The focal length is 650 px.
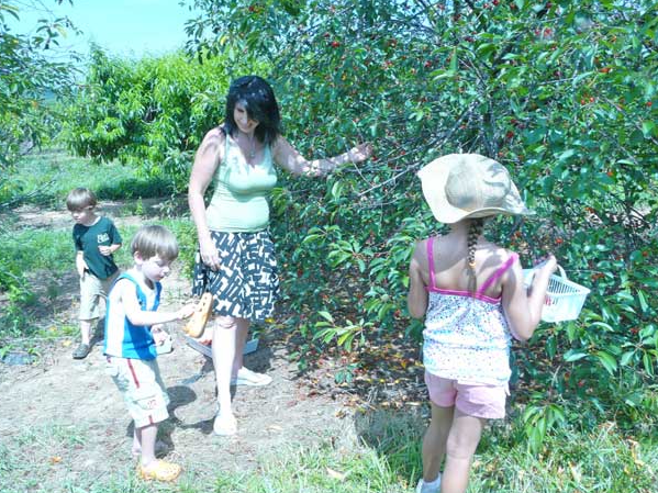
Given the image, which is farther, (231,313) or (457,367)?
(231,313)

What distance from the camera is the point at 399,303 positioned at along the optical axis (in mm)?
2982

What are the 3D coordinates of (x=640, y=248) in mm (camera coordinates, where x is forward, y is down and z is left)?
(2832, 9, -1352)

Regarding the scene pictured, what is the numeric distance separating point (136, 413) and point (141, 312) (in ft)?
1.53

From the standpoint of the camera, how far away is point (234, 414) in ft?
11.4

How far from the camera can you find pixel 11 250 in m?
7.16

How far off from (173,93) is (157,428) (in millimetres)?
6714

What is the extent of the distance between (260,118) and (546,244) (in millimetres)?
1476

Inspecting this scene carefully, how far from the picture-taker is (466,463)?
228cm

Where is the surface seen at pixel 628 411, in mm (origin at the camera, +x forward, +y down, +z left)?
(3146, 793, -1444)

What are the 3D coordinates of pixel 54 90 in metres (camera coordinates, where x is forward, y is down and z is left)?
(4.82, -1.16, 2.05)

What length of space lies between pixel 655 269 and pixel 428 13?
156cm

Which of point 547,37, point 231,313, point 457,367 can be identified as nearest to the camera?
point 457,367

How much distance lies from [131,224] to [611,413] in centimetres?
698

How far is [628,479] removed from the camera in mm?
2694

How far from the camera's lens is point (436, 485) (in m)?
2.61

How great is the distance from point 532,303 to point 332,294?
2.10m

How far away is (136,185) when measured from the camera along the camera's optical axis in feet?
38.3

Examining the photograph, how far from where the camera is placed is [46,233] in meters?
8.12

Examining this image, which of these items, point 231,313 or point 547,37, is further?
point 231,313

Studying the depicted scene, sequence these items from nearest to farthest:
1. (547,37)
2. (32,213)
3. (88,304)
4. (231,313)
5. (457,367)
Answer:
(457,367) < (547,37) < (231,313) < (88,304) < (32,213)

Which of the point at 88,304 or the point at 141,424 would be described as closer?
the point at 141,424

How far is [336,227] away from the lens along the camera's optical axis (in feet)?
10.4
